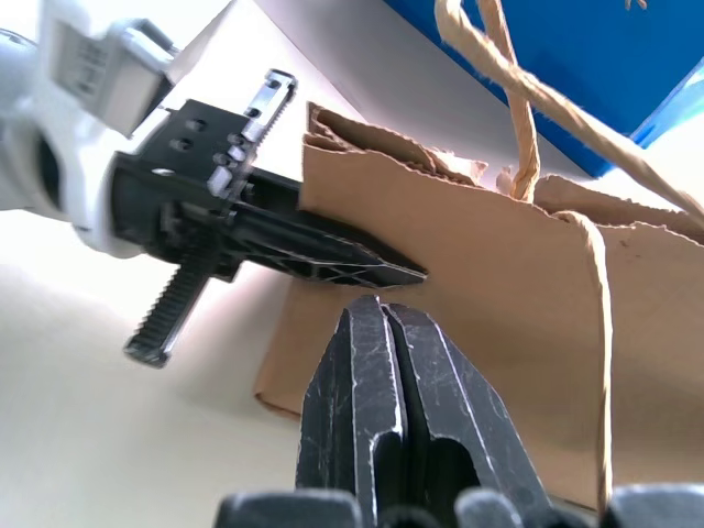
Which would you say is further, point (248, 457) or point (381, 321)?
point (248, 457)

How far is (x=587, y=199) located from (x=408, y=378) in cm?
11.2

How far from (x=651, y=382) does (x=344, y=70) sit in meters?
0.289

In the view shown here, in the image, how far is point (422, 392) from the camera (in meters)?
0.063

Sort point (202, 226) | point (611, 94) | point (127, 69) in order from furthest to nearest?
point (611, 94) → point (202, 226) → point (127, 69)

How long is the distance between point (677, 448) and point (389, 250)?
5.06 inches

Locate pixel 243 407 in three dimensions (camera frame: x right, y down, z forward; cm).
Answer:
(-4.7, 6.5, 19.5)

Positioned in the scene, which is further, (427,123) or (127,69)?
(427,123)

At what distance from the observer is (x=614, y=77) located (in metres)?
0.265

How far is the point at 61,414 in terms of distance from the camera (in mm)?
183

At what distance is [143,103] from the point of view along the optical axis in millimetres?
117

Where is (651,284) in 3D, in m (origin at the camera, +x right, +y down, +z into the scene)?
(0.095, 0.006, 0.134)

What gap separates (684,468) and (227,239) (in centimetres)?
18.6

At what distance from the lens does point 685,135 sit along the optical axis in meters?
0.347

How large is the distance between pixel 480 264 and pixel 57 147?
0.441 ft

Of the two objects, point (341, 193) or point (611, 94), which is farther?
point (611, 94)

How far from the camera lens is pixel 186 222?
149 millimetres

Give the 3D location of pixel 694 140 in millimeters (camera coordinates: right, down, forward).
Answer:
(282, -101, 347)

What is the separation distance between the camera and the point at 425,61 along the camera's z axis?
355 mm

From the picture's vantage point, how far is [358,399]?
0.061 meters

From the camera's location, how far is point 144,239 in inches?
5.97

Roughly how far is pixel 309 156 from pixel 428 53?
0.899ft

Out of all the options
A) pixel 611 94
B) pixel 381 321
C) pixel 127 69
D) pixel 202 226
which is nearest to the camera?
pixel 381 321
